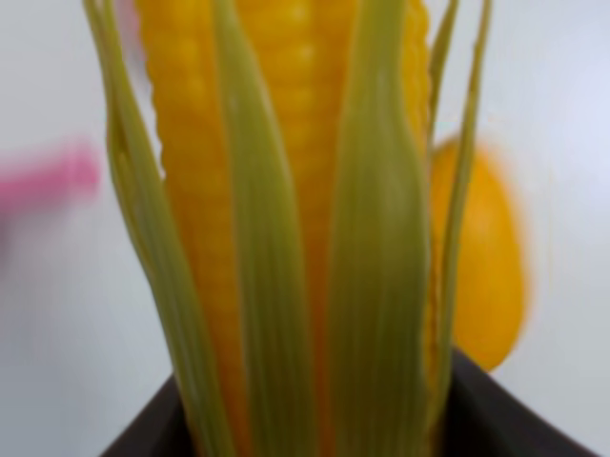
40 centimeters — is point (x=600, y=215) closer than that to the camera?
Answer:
Yes.
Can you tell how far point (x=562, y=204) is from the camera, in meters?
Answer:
0.329 meters.
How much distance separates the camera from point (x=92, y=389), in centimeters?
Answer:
35.4 centimeters.
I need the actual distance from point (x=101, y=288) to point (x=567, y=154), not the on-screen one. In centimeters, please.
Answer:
28.2 centimeters.
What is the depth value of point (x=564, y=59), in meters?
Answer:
0.328 meters.
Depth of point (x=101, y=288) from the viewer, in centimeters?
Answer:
35.2 centimeters.
